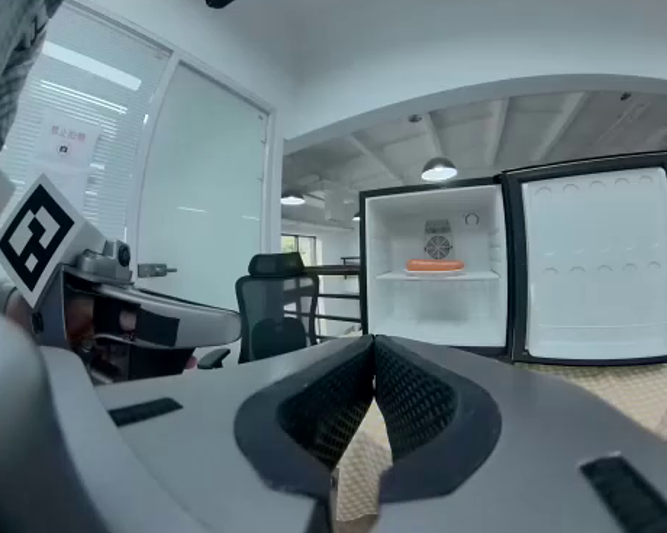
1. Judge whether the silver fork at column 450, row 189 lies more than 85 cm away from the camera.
No silver fork in view, so I can't say.
2. Report the point-to-point distance between point column 515, row 109 and point column 399, row 54. Answer in a sentence.
From point column 515, row 109 to point column 399, row 54 it is 231.6 cm.
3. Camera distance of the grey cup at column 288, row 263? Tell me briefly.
This photo doesn't show any grey cup.
4. Locate the food with one point.
column 434, row 267
